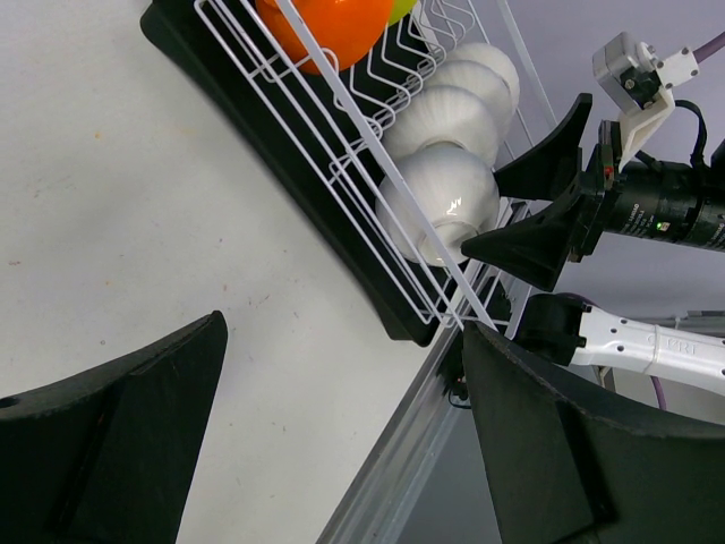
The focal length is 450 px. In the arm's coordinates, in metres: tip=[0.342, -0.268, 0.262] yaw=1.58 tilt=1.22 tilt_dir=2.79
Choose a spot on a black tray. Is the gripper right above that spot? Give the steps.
Black tray: at (172, 25)
Going straight down, the gripper lands at: (123, 341)
Gap right in the image ~ -0.006 m (measured parallel to the ground, though from here the point appears right of the landing spot)
Gap up in the image ~ 0.231 m
Image right, in the arm's axes = (cos(yaw), sin(yaw)) = (cos(1.58), sin(1.58)) = (-0.009, 1.000)
Image up, in the arm's axes = (-sin(yaw), cos(yaw)) = (-1.000, -0.009)
Move = gap right * image right + gap up * image up = -0.006 * (-0.009, 1.000) + 0.231 * (-1.000, -0.009) = (-0.231, -0.008) m
Target = tip + move = (0.342, -0.268) + (-0.231, -0.008) = (0.111, -0.276) m
Distance to move = sqrt((-0.231)**2 + (-0.008)**2) = 0.231 m
Lined up (within 0.02 m)? 0.231 >= 0.02, so no
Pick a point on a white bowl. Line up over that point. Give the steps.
White bowl: at (444, 113)
Going straight down, the gripper lands at: (123, 341)
Gap right in the image ~ 0.204 m
Gap up in the image ~ 0.207 m
Image right, in the arm's axes = (cos(yaw), sin(yaw)) = (cos(1.58), sin(1.58)) = (-0.009, 1.000)
Image up, in the arm's axes = (-sin(yaw), cos(yaw)) = (-1.000, -0.009)
Move = gap right * image right + gap up * image up = 0.204 * (-0.009, 1.000) + 0.207 * (-1.000, -0.009) = (-0.209, 0.202) m
Target = tip + move = (0.342, -0.268) + (-0.209, 0.202) = (0.133, -0.066) m
Distance to move = sqrt((-0.209)**2 + 0.202**2) = 0.291 m
Lined up to begin with (within 0.02 m)? 0.291 >= 0.02, so no
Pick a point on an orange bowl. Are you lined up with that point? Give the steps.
Orange bowl: at (346, 27)
Going straight down, the gripper lands at: (123, 341)
Gap right in the image ~ 0.083 m
Gap up in the image ~ 0.224 m
Image right, in the arm's axes = (cos(yaw), sin(yaw)) = (cos(1.58), sin(1.58)) = (-0.009, 1.000)
Image up, in the arm's axes = (-sin(yaw), cos(yaw)) = (-1.000, -0.009)
Move = gap right * image right + gap up * image up = 0.083 * (-0.009, 1.000) + 0.224 * (-1.000, -0.009) = (-0.225, 0.081) m
Target = tip + move = (0.342, -0.268) + (-0.225, 0.081) = (0.117, -0.187) m
Distance to move = sqrt((-0.225)**2 + 0.081**2) = 0.239 m
Lined up (within 0.02 m)? 0.239 >= 0.02, so no
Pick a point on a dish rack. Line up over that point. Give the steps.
Dish rack: at (275, 116)
Going straight down, the gripper lands at: (123, 341)
Gap right in the image ~ 0.080 m
Gap up in the image ~ 0.187 m
Image right, in the arm's axes = (cos(yaw), sin(yaw)) = (cos(1.58), sin(1.58)) = (-0.009, 1.000)
Image up, in the arm's axes = (-sin(yaw), cos(yaw)) = (-1.000, -0.009)
Move = gap right * image right + gap up * image up = 0.080 * (-0.009, 1.000) + 0.187 * (-1.000, -0.009) = (-0.188, 0.078) m
Target = tip + move = (0.342, -0.268) + (-0.188, 0.078) = (0.154, -0.190) m
Distance to move = sqrt((-0.188)**2 + 0.078**2) = 0.204 m
Lined up to begin with (within 0.02 m)? 0.204 >= 0.02, so no
